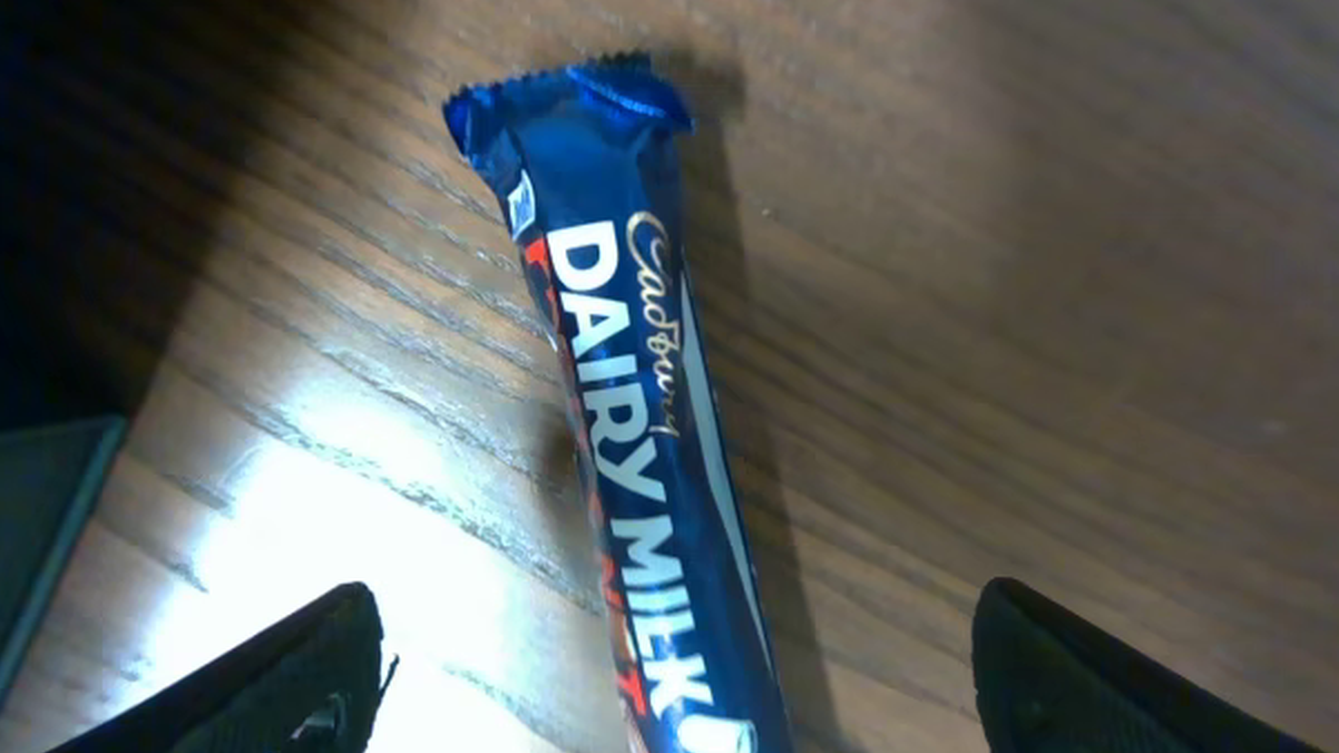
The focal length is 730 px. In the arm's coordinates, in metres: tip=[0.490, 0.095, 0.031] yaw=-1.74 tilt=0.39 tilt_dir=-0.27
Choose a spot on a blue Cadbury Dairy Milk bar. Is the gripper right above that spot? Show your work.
Blue Cadbury Dairy Milk bar: pixel (567, 132)
Going straight down, the gripper lands at: (662, 609)
Error right in the image ≈ -0.014 m
Error up in the image ≈ 0.069 m
Image right, in the arm's axes = (cos(yaw), sin(yaw)) = (cos(-1.74), sin(-1.74)) = (-0.168, -0.986)
Image up, in the arm's axes = (-sin(yaw), cos(yaw)) = (0.986, -0.168)
Move = error right × image right + error up × image up = -0.014 × (-0.168, -0.986) + 0.069 × (0.986, -0.168) = (0.070, 0.002) m
Goal = tip + move = (0.490, 0.095) + (0.070, 0.002) = (0.560, 0.097) m
Length of the move = √(0.070² + 0.002²) = 0.070 m
Lined up (within 0.02 m)? 0.070 ≥ 0.02, so no
